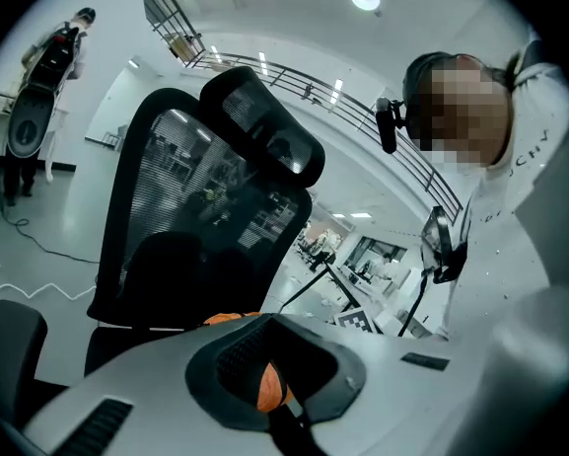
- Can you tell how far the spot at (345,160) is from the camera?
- 2.62 m.
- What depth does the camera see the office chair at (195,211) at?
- 0.30 m.
